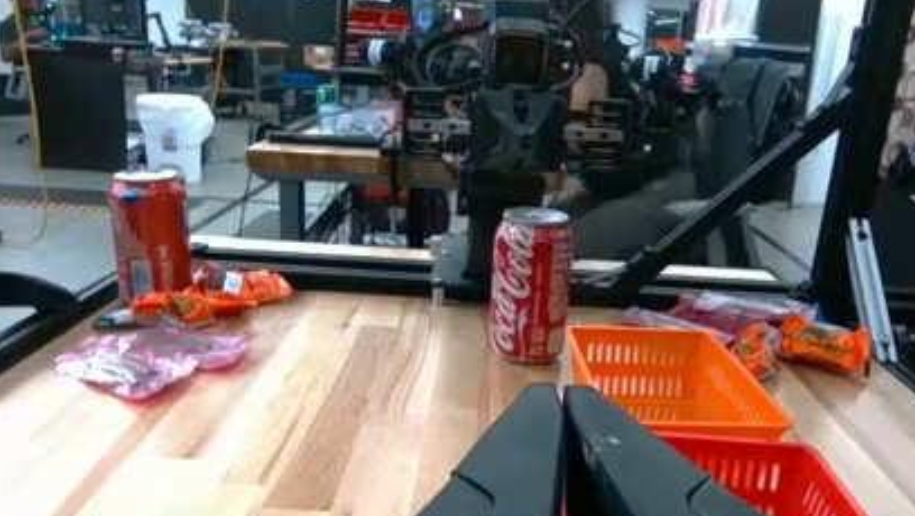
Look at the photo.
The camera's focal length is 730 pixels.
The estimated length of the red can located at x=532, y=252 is 12.9 cm.
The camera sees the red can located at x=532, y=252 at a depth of 58.4 cm.
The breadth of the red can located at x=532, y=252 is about 6.3 cm.
